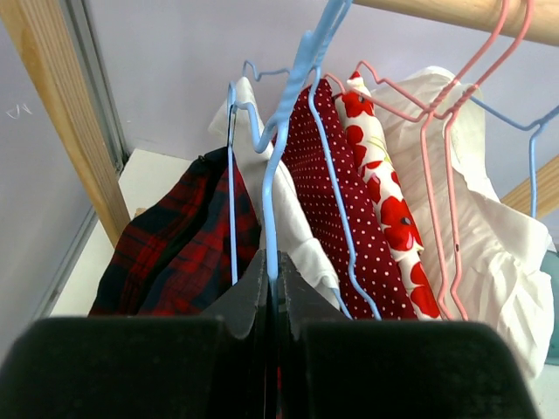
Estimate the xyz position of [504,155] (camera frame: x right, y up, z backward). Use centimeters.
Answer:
(45.5, 11.6, -68.6)

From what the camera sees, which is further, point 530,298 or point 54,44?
point 530,298

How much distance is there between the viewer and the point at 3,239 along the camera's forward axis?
48.3 cm

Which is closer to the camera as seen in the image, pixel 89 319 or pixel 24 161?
pixel 89 319

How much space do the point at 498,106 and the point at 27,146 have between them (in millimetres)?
762

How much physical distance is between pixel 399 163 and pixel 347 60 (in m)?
0.222

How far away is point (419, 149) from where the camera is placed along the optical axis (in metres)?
0.414

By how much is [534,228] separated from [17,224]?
652mm

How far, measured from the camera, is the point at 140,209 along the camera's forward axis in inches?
26.16

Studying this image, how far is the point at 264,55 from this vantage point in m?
0.556

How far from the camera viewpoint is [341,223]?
0.375 m

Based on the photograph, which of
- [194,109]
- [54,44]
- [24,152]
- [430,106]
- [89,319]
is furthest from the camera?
[194,109]

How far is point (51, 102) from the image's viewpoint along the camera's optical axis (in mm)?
271

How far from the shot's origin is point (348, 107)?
1.459ft

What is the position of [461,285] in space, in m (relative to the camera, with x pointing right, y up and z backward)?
(0.178, -0.072, -0.333)

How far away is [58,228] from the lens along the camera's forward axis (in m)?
0.619

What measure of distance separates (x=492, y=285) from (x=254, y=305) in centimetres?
29.9
